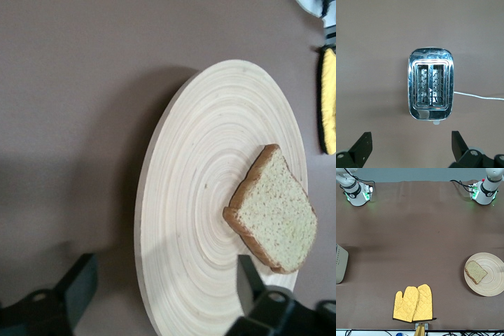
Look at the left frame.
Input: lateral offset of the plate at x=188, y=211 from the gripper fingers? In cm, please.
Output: right: 1.5 centimeters
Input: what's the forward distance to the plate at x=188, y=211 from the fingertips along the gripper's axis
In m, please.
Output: 0.087 meters
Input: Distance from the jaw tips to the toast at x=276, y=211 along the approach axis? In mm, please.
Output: 165 millimeters
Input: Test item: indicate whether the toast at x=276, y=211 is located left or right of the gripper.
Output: right
